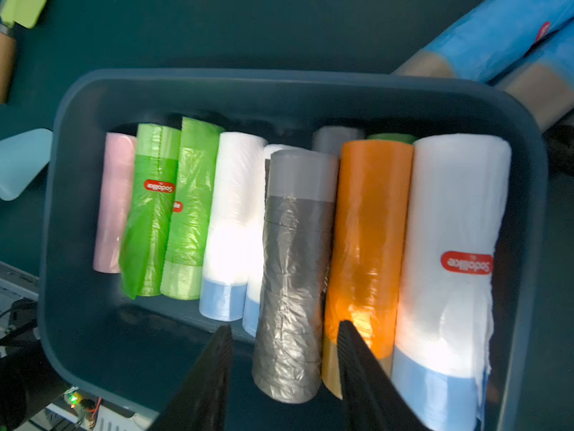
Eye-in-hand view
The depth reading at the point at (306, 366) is 15.8 cm.
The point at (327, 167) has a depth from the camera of 15.3 cm.
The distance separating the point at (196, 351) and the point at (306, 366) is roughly 13.3 cm.
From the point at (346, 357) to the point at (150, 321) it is 24.5 cm.
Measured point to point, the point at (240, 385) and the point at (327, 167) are 18.8 cm apart.
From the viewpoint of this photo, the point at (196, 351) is 23.7 cm away.
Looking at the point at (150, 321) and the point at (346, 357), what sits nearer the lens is the point at (346, 357).
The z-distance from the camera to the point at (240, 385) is 21.2 cm.
